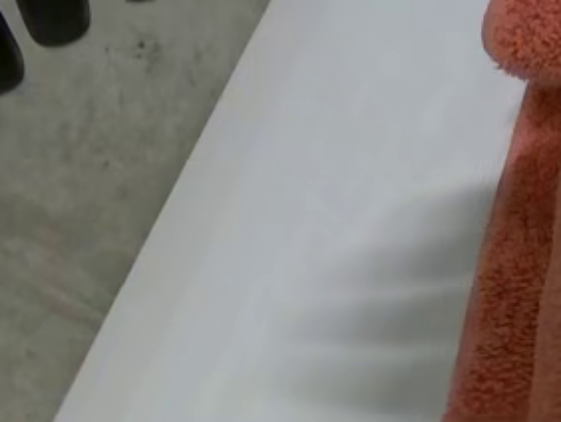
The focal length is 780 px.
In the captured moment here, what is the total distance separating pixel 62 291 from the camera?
583 mm

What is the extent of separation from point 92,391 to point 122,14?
30.1cm

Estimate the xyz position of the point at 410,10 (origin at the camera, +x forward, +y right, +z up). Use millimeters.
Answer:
(380, 62, 95)

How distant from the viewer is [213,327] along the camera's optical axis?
380 millimetres

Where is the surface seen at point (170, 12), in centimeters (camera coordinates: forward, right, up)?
(65.2, -9.1, 16.2)

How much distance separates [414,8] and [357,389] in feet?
0.683

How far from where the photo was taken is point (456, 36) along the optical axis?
31.9cm

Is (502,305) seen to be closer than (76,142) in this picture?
Yes

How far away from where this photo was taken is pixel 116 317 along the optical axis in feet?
1.826

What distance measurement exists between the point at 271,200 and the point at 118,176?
0.240 meters

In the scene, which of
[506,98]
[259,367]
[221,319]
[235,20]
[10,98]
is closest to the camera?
[506,98]

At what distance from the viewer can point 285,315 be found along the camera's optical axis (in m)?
0.317

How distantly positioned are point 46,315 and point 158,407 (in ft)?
0.730

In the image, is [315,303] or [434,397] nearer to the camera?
[434,397]

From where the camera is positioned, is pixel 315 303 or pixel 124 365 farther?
pixel 124 365

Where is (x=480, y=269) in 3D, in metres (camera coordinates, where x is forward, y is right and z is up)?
(0.205, 0.053, -0.016)

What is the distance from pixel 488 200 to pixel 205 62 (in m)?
0.456

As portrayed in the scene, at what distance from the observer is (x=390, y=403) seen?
0.224 metres

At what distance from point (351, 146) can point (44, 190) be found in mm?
313

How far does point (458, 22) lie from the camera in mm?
325

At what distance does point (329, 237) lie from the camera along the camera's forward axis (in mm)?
322

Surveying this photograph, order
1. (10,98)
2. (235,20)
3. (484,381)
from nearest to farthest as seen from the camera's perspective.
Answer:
(484,381)
(10,98)
(235,20)

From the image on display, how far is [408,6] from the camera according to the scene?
1.262 feet
